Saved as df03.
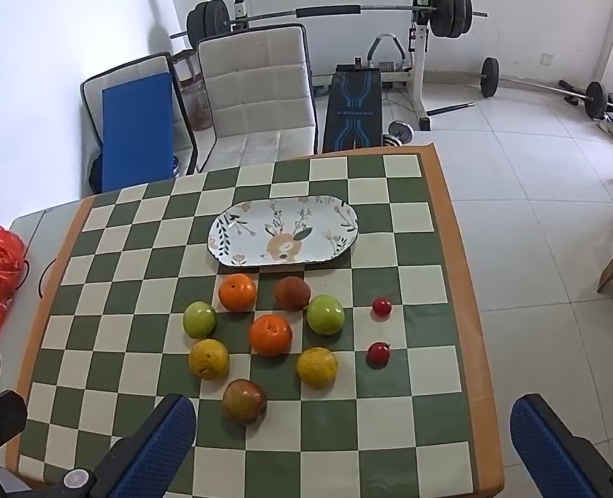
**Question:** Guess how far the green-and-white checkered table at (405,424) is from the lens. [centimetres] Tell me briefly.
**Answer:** 47.3 centimetres or so.

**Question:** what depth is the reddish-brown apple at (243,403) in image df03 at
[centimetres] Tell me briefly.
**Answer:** Around 46.9 centimetres.

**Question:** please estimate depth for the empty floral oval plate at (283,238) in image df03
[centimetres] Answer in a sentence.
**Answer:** The camera is 69.8 centimetres from the empty floral oval plate at (283,238) in image df03.

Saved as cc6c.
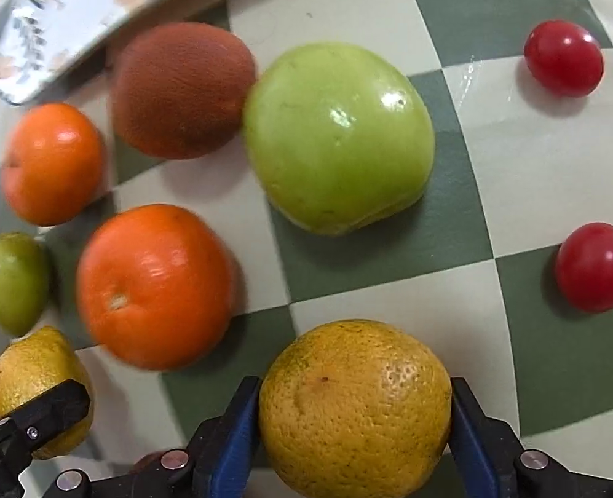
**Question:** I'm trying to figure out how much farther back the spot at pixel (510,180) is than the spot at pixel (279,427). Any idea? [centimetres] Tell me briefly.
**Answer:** Looks like 3.0 centimetres.

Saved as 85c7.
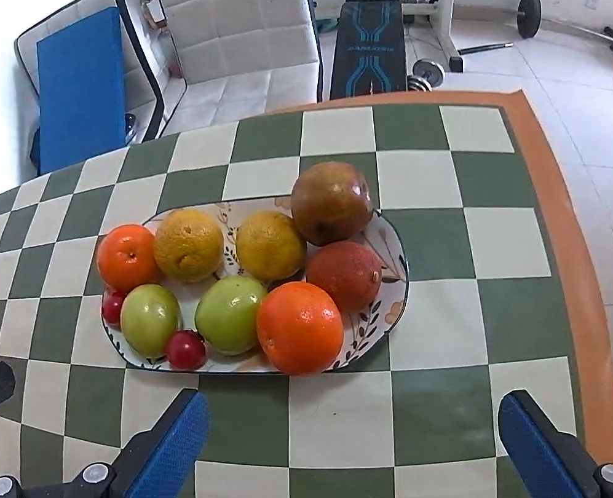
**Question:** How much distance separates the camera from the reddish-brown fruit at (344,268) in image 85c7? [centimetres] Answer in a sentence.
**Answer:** The reddish-brown fruit at (344,268) in image 85c7 sits about 26.5 centimetres away.

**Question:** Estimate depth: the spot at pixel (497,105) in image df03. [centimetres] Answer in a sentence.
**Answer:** I'd say 220.9 centimetres.

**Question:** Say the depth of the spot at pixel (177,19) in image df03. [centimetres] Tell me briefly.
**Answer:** Roughly 208.3 centimetres.

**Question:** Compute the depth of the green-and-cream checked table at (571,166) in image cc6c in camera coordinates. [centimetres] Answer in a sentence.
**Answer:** I'd estimate 11.4 centimetres.

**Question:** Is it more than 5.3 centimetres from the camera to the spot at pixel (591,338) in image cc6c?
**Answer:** yes

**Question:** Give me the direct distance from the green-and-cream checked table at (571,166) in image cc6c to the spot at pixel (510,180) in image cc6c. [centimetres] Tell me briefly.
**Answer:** 2.6 centimetres

